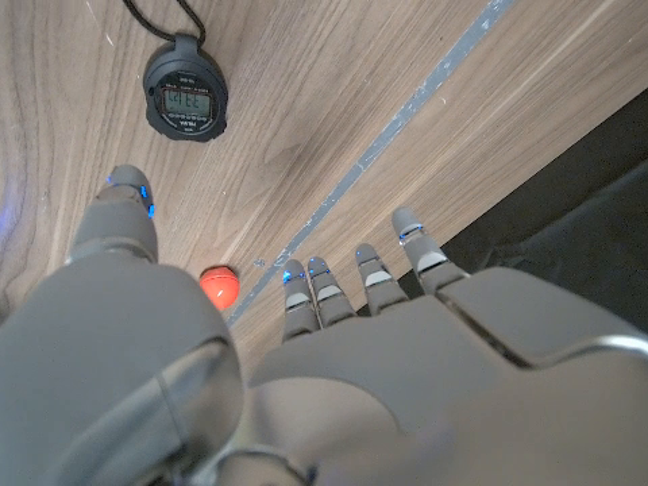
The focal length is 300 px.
| the black stopwatch grasp width | 2 inches |
| the black stopwatch camera range | 8 inches |
